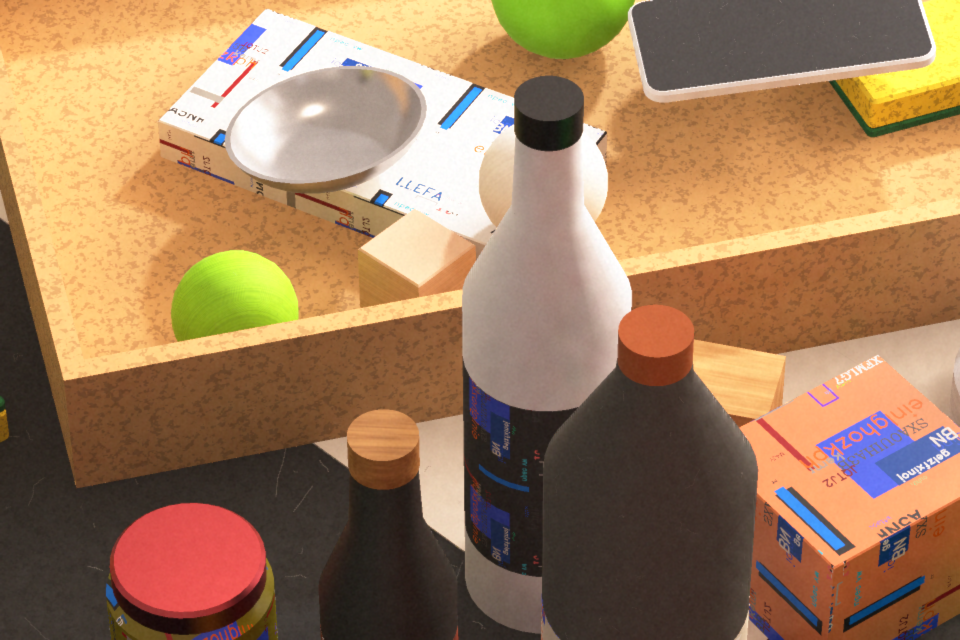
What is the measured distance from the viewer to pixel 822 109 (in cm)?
200.3

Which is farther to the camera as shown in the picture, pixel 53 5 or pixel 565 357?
pixel 53 5

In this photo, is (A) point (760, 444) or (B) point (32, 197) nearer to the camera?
(A) point (760, 444)

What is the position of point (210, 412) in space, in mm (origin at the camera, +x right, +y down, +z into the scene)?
(-133, 45, 1791)

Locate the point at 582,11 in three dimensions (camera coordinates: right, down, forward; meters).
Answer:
(0.056, -0.168, 1.986)

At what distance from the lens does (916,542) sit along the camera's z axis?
65.97 inches

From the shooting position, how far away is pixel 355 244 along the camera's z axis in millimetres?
1926

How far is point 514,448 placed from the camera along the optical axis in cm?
164.9

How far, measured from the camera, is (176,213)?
1944 mm

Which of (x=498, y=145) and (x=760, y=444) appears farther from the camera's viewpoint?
(x=498, y=145)

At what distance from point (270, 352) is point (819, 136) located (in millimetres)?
376

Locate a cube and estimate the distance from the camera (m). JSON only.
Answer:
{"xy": [413, 261], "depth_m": 1.854}

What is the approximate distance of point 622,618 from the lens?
149.0cm

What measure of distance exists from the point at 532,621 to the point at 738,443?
279 mm

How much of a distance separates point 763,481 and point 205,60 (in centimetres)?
50.3

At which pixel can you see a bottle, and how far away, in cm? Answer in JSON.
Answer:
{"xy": [386, 545], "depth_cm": 153.0}

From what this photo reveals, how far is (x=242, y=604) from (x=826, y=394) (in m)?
0.31

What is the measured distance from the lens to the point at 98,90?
79.45 inches

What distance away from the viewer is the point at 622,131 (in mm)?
1991
